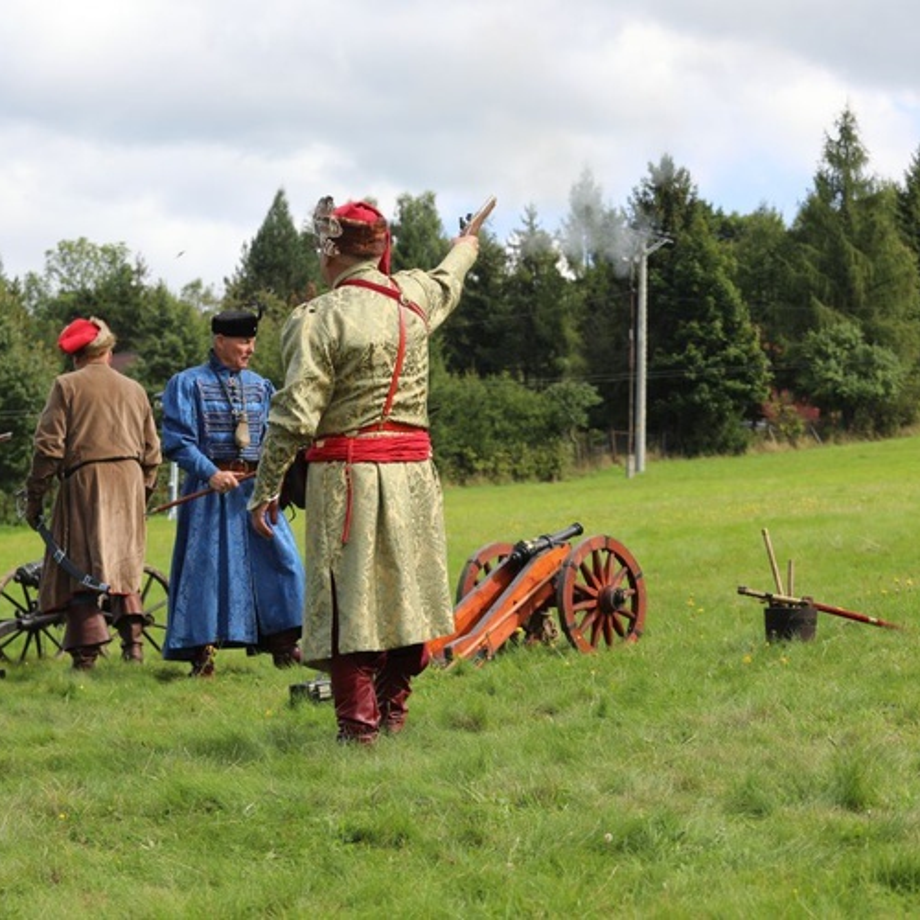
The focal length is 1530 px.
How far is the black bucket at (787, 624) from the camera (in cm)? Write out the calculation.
Edge pixels: (763, 621), (817, 621)
Actual size ≈ 27.5 cm
Size in the image = 817 - 763 = 54 px
Distance = focal length × actual size / size in the image = 1530 × 27.5 / 54 = 779.2 cm
